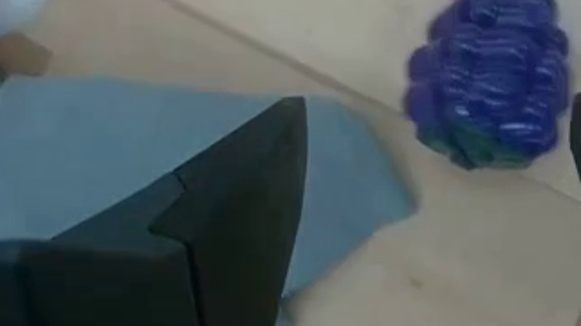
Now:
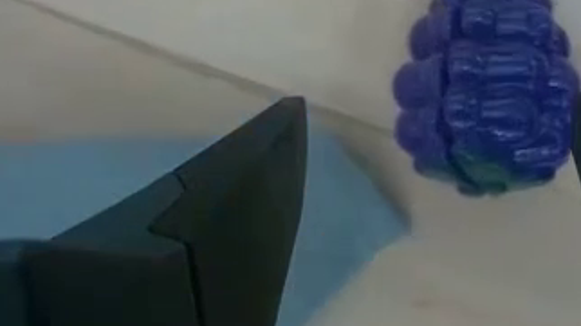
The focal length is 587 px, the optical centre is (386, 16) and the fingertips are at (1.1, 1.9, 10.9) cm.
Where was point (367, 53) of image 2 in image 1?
[389, 39]
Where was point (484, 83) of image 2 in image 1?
[479, 59]
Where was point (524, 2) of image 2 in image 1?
[528, 2]
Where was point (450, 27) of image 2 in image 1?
[456, 15]
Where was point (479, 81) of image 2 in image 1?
[474, 57]
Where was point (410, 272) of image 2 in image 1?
[413, 251]
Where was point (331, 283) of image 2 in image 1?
[337, 254]
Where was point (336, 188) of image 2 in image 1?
[351, 162]
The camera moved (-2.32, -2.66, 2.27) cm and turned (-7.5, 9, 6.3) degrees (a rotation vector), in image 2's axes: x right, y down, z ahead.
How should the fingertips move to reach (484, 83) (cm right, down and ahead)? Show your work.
Same point in image 1: (479, 59)
Lens distortion: small
Without the rotation = (479, 59) rotated by (7.5, -9, -6.3) degrees = (386, -23)
Parallax in y = -23 − 83 = -106 px
Pixels from centre = -23 − 16 = -39 px
Depth = (focal length × move down − pixels from centre × move ahead) / parallax = (587 × (-2.66) − (-39) × 2.27) / (-106) = (-1561.42 − (-88.53)) / (-106) = -1472.89 / (-106) = 13.9 cm
Right of the camera = (x − centre x) × depth / focal length = (484 − 386) × 13.9 / 587 = 2.3 cm
Down from the camera = (y − centre y) × depth / focal length = (83 − 16) × 13.9 / 587 = 1.6 cm
Offset = (right, down, depth) − fingertips = (2.3, 1.6, 13.9) − (1.1, 1.9, 10.9) = (1.2, -0.3, 3.0) cm
Between the fingers? no
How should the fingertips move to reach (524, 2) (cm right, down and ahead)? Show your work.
Same point in image 1: (528, 2)
Lens distortion: small
Without the rotation = (528, 2) rotated by (7.5, -9, -6.3) degrees = (428, -85)
Parallax in x = 428 − 524 = -96 px
Pixels from centre = 428 − 386 = 42 px
Depth = (focal length × move right − pixels from centre × move ahead) / parallax = (587 × (-2.32) − 42 × 2.27) / (-96) = (-1361.84 − 95.34) / (-96) = -1457.18 / (-96) = 15.2 cm
Right of the camera = (x − centre x) × depth / focal length = (524 − 386) × 15.2 / 587 = 3.6 cm
Down from the camera = (y − centre y) × depth / focal length = (2 − 16) × 15.2 / 587 = -0.4 cm
Offset = (right, down, depth) − fingertips = (3.6, -0.4, 15.2) − (1.1, 1.9, 10.9) = (2.5, -2.3, 4.3) cm
Between the fingers? no
